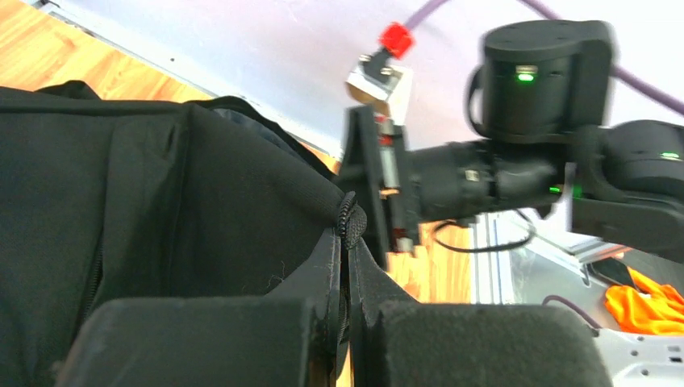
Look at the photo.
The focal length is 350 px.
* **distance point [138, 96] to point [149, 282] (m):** 0.26
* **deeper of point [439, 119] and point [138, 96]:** point [439, 119]
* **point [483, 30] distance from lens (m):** 0.41
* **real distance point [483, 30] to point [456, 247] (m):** 0.32
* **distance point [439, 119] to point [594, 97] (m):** 0.34
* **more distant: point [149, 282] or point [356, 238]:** point [149, 282]
